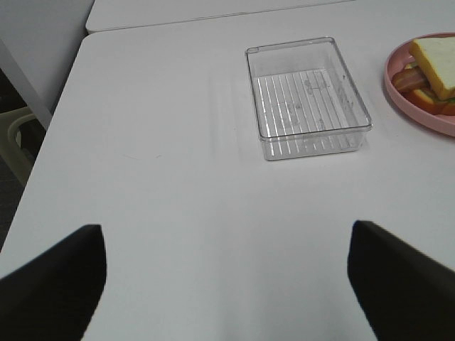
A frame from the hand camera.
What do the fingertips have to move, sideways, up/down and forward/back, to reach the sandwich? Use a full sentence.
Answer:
Along the gripper's own axes, the sandwich is offset from the fingertips by 27.1 cm right, 1.1 cm up and 35.8 cm forward.
